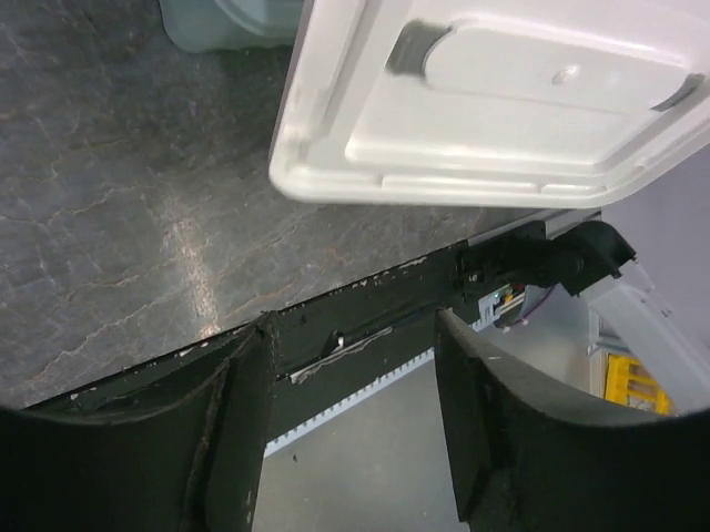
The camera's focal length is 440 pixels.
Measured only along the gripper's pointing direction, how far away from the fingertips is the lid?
5.3 in.

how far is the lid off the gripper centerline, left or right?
Right by 4.2 in.

